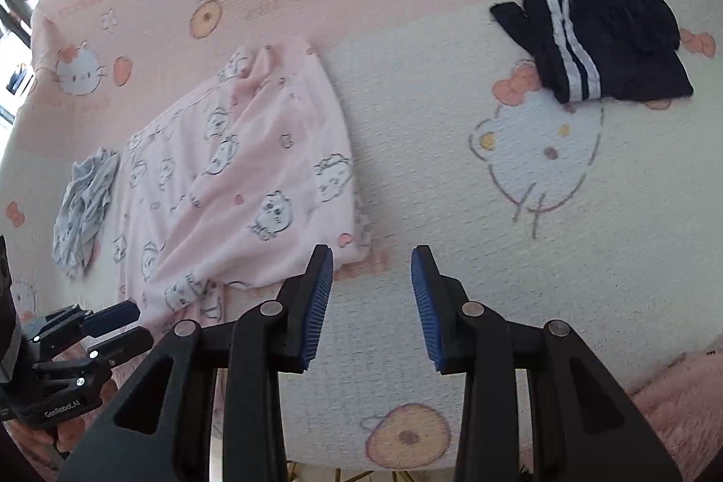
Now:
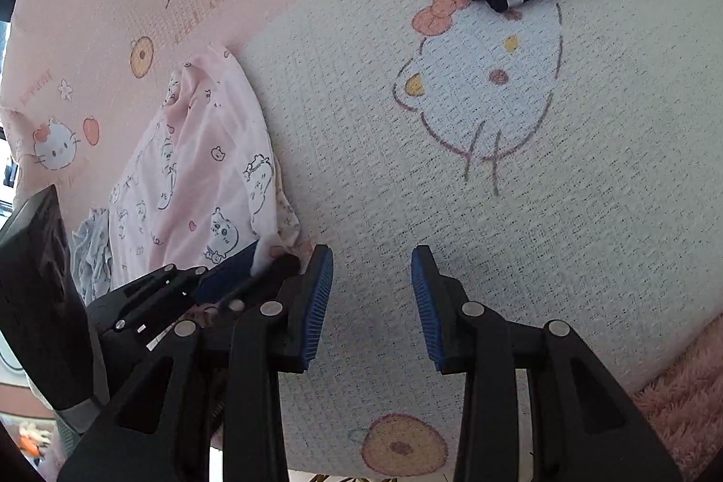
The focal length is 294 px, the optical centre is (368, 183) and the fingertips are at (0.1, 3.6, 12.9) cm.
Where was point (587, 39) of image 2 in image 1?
[617, 141]
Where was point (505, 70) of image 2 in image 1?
[556, 150]
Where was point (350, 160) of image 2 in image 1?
[424, 184]
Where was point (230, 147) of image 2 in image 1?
[300, 138]
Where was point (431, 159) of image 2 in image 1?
[491, 200]
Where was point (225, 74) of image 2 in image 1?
[306, 70]
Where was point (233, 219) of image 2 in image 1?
[293, 204]
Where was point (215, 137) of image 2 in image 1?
[287, 124]
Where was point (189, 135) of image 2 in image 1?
[255, 113]
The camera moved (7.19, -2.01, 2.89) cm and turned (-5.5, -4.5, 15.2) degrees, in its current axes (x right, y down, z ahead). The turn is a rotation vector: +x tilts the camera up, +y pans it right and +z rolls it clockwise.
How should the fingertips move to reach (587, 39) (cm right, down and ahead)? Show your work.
Same point in image 1: (617, 141)
Lens distortion: too large to triangulate
Depth by eye: about 14.3 cm
Right of the camera: about 15.2 cm
Down from the camera: about -10.0 cm
Offset = (right, down, depth) - fingertips = (15.2, -10.0, 14.3) - (0.1, 3.6, 12.9) = (15.1, -13.6, 1.4) cm
Would the fingertips close on that exact spot? no
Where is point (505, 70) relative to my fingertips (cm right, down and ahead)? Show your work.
Same point in image 1: (556, 150)
Lens distortion: too large to triangulate
Depth by eye: about 16.7 cm
Right of the camera: about 8.9 cm
Down from the camera: about -7.4 cm
Offset = (right, down, depth) - fingertips = (8.9, -7.4, 16.7) - (0.1, 3.6, 12.9) = (8.8, -11.0, 3.8) cm
Would the fingertips close on that exact spot? no
